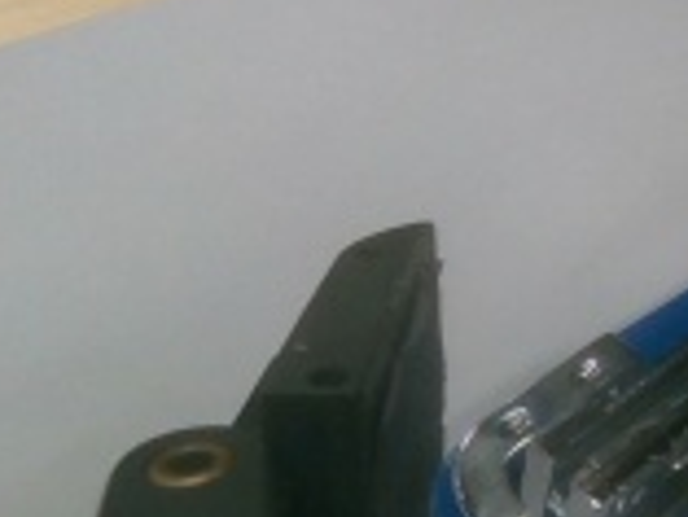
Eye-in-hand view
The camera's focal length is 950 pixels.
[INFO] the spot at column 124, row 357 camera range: 19.9cm
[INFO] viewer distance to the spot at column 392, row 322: 8.6cm
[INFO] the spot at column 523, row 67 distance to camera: 26.3cm
